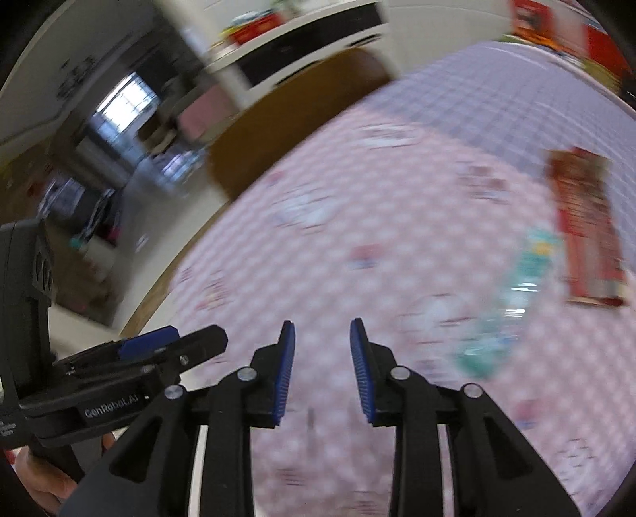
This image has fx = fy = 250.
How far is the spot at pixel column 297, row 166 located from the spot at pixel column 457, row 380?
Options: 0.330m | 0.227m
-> 0.330m
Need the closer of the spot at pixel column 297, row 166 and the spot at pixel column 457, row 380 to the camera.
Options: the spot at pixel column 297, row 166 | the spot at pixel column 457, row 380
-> the spot at pixel column 457, row 380
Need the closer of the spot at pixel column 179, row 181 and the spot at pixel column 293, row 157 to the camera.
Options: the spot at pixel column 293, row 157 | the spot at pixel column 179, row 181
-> the spot at pixel column 293, row 157
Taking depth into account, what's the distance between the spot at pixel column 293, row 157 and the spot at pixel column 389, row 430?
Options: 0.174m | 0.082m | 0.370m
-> 0.370m
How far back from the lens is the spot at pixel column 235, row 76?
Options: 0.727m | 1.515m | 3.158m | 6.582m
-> 0.727m
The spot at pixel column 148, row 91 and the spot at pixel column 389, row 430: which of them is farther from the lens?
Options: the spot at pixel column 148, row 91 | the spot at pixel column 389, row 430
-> the spot at pixel column 148, row 91
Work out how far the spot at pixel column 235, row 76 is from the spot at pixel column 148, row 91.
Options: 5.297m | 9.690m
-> 5.297m
